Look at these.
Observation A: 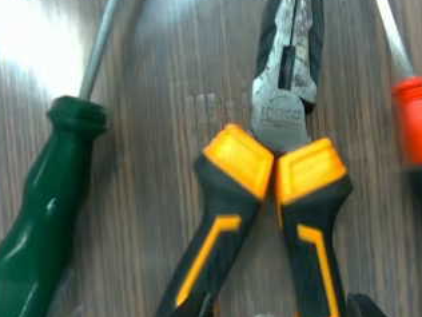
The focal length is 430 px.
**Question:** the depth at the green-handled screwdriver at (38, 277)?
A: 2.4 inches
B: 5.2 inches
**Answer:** B

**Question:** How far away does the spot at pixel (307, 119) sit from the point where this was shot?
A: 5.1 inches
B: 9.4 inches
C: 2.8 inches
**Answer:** A

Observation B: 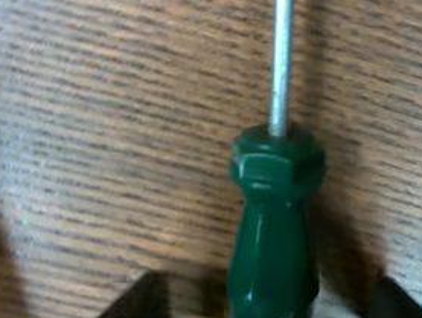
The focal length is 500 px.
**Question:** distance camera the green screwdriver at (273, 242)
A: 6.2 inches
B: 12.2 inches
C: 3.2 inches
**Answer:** C

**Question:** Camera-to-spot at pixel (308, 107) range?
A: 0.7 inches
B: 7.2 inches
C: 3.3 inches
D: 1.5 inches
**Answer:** C

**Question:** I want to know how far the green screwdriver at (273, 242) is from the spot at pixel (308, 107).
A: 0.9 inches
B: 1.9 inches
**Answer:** A

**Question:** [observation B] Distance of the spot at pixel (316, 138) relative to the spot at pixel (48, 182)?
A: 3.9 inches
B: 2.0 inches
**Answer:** B

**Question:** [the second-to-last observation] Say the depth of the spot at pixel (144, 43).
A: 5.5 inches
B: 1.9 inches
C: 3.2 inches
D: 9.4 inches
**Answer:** A

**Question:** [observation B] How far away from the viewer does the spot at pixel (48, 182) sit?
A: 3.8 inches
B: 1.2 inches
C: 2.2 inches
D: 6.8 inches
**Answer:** A

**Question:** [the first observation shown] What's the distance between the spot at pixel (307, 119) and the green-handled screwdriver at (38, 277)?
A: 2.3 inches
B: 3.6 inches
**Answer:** B

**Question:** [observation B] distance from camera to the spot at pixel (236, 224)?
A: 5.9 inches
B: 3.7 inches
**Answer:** B

